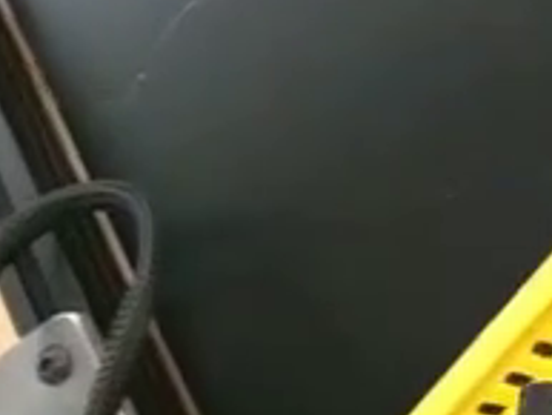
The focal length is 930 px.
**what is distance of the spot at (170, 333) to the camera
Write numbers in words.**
twenty-four centimetres

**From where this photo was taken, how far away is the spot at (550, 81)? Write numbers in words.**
twenty-one centimetres

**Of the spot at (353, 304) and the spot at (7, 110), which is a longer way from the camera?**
the spot at (7, 110)

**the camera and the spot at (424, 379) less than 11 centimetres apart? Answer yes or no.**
no

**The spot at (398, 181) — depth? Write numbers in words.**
twenty-two centimetres

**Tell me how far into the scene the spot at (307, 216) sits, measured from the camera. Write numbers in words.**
twenty-three centimetres

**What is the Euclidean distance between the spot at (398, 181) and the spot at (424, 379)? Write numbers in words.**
five centimetres

